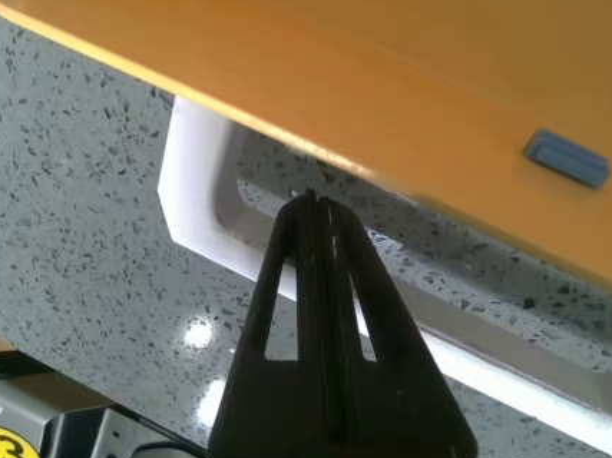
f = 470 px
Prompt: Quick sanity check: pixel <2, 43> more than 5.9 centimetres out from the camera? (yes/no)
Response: yes

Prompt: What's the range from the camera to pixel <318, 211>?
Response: ~11.4 centimetres

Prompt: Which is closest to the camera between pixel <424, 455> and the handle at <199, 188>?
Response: pixel <424, 455>

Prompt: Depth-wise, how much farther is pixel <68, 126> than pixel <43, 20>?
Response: ~9.0 centimetres

